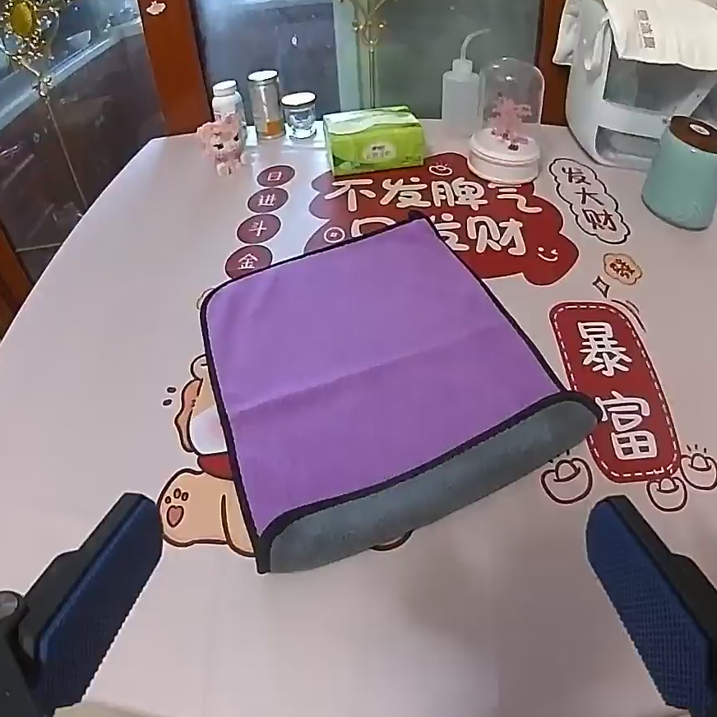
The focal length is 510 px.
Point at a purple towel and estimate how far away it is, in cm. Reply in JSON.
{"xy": [364, 364], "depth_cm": 45.8}
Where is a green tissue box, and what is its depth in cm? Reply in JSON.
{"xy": [364, 141], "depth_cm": 65.4}
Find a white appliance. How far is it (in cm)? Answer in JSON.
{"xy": [648, 53], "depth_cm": 52.3}
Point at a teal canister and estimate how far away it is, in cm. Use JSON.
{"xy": [684, 178], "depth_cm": 54.9}
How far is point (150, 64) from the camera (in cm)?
73.8
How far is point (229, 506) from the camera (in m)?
0.376
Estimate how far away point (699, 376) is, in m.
0.437
